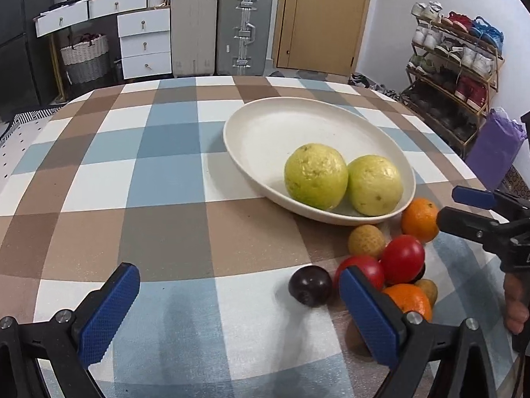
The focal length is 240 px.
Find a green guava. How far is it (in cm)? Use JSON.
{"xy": [315, 170], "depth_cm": 15.4}
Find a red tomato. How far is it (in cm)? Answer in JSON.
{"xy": [402, 260], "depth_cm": 11.3}
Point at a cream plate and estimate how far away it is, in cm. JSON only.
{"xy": [264, 131], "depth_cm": 25.4}
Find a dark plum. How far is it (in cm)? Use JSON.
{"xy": [311, 283], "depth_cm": 12.2}
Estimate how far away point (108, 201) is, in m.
0.18
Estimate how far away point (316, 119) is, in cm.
28.5
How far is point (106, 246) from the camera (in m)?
0.15
